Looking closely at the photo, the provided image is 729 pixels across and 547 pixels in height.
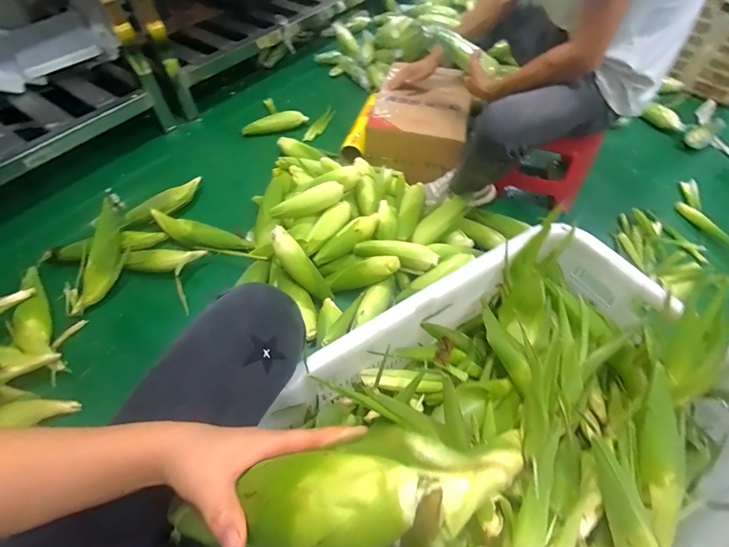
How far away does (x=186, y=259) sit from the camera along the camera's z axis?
1.019m

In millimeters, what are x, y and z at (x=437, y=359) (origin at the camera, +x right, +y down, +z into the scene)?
(125, 148, 621)

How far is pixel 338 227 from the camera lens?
0.991m

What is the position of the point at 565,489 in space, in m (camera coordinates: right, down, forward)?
(0.280, 0.301, 0.502)

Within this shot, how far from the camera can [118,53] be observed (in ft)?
4.886

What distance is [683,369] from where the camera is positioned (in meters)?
0.532

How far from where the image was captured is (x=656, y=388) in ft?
1.681

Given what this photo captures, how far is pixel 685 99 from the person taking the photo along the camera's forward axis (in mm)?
1567

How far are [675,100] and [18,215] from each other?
261.7 centimetres

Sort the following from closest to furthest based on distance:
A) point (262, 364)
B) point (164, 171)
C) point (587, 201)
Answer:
point (262, 364)
point (587, 201)
point (164, 171)

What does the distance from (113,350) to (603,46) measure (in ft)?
4.281

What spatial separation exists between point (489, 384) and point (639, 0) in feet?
2.661

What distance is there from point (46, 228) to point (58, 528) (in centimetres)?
112.2

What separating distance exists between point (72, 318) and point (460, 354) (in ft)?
3.244

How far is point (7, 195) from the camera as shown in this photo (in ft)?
4.087

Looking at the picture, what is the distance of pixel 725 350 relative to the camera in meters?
0.509

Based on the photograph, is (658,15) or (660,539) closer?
(660,539)

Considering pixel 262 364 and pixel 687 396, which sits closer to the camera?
pixel 262 364

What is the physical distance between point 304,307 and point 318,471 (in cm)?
67.6

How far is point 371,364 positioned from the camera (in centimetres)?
59.4

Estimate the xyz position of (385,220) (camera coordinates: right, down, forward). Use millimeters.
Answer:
(63, -156, 1067)

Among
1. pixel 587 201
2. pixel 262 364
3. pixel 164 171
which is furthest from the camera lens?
pixel 164 171

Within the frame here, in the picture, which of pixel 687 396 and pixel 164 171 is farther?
pixel 164 171
